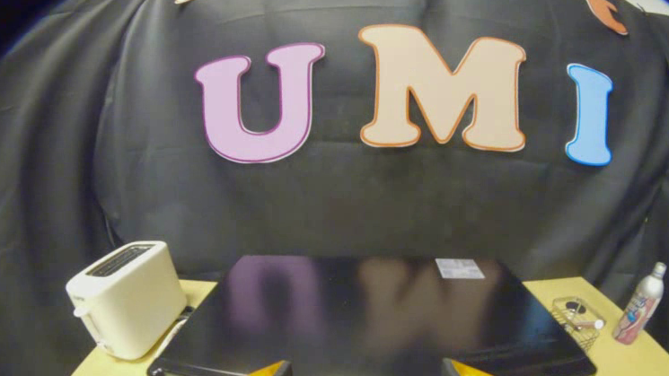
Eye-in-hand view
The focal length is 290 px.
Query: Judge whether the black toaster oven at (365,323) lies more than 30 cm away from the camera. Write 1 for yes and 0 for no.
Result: 0
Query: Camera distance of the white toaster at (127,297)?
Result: 35.1 cm
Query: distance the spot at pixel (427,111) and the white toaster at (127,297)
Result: 66.0 cm
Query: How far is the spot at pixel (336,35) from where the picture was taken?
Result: 55.8 cm
